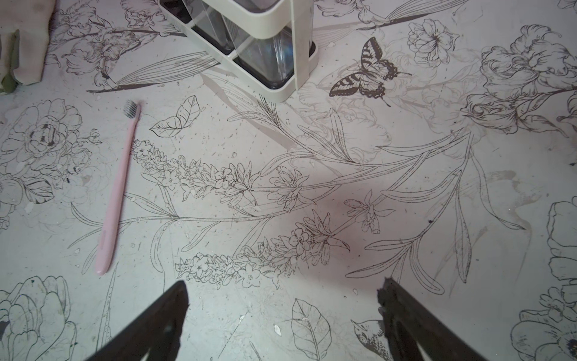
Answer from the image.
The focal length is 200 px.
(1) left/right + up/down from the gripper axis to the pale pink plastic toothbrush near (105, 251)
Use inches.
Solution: left 7.2 / down 2.6
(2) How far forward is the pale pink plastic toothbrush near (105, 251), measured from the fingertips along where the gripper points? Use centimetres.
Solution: 8.8
